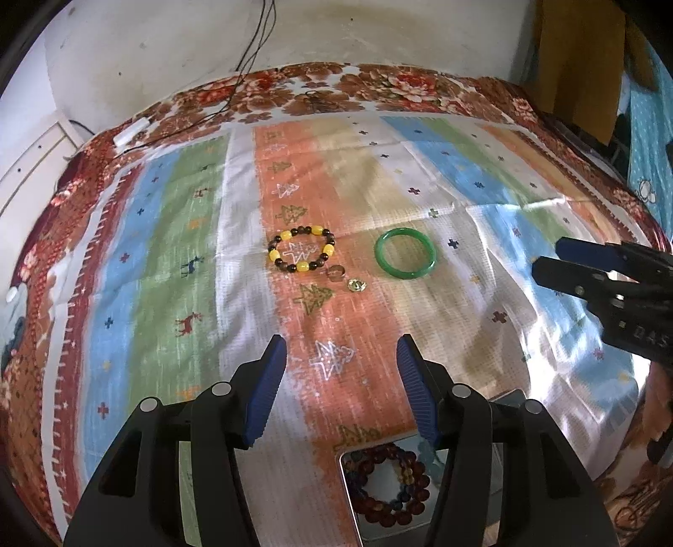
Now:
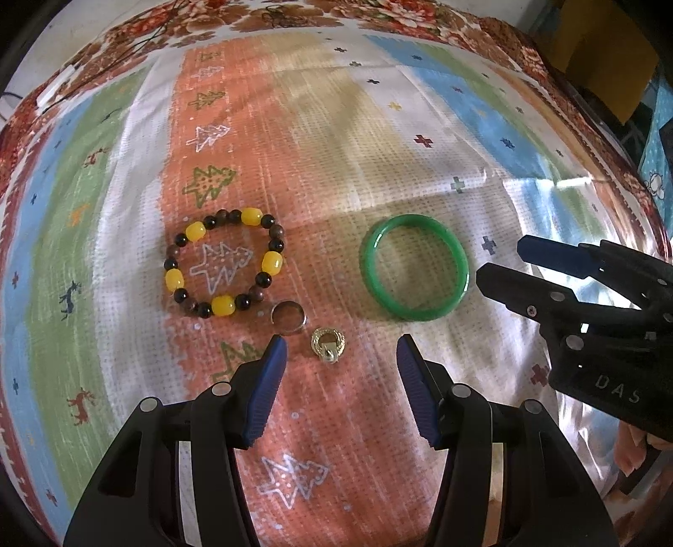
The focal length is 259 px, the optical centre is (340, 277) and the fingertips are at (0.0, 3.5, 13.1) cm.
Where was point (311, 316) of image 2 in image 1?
[347, 273]
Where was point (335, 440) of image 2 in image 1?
[359, 333]
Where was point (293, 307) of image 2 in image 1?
[339, 267]
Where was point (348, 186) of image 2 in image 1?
[368, 216]
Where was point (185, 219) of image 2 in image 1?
[278, 230]
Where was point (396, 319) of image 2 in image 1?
[394, 277]
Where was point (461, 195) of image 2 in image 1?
[435, 218]
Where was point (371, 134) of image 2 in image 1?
[382, 188]
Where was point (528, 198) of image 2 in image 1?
[488, 217]
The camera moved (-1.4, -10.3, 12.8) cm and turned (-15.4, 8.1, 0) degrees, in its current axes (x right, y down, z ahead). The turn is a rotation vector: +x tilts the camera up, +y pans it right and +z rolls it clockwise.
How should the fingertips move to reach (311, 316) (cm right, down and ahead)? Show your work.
Match in image 1: (347, 273)
Lens distortion: small
With the camera's turn undone = (347, 273) rotated by (15.4, -8.1, 0) degrees = (310, 201)
Parallax in y = 201 - 316 = -115 px
Pixels from centre = 201 - 277 = -76 px
Depth = (focal length * move down - pixels from centre * move ahead) / parallax = (259 * (-10.3) - (-76) * 12.8) / (-115) = (-2667.7 - (-972.8)) / (-115) = -1694.9 / (-115) = 14.7 cm
Right of the camera = (x - centre x) * depth / focal length = (311 - 340) * 14.7 / 259 = -1.6 cm
Down from the camera = (y - centre y) * depth / focal length = (316 - 277) * 14.7 / 259 = 2.2 cm
From the fingertips = (right, down, depth) - fingertips = (-1.6, 2.2, 14.7) - (0.0, 3.5, 13.1) = (-1.6, -1.3, 1.6) cm
Between the fingers? no
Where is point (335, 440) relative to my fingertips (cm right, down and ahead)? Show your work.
Match in image 1: (359, 333)
Lens distortion: too large to triangulate
Depth by eye: about 12.3 cm
Right of the camera: about -0.3 cm
Down from the camera: about 9.0 cm
From the fingertips = (right, down, depth) - fingertips = (-0.3, 9.0, 12.3) - (0.0, 3.5, 13.1) = (-0.3, 5.5, -0.8) cm
Between the fingers? no
